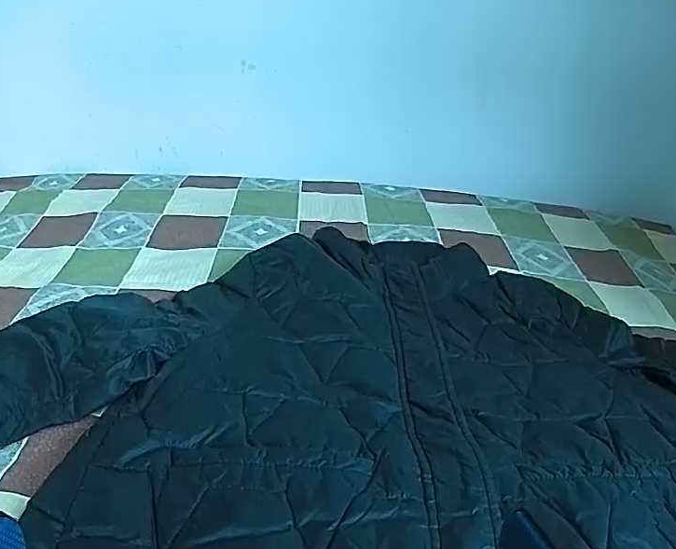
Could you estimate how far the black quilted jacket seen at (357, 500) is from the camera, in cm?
33.1 cm
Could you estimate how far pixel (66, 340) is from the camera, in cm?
47.6 cm
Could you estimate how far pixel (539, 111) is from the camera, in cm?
87.5 cm
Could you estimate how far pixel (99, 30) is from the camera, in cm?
89.6 cm
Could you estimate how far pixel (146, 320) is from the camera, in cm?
50.1 cm
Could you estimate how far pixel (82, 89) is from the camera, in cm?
94.2 cm
